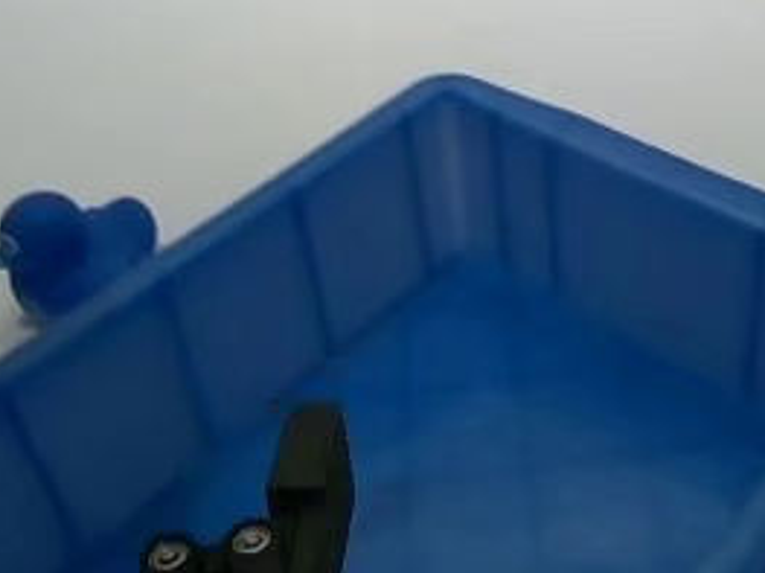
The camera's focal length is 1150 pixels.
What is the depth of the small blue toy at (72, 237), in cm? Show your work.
True size ≈ 4.8 cm
Edges: (7, 277), (134, 200)
Apparent size = √((134 - 7)² + (277 - 200)²) = 149 px
Distance from the camera = focal length × true size / apparent size = 1150 × 4.8 / 149 = 37.0 cm
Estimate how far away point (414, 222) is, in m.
0.381
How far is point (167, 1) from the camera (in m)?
0.571
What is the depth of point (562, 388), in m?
0.356
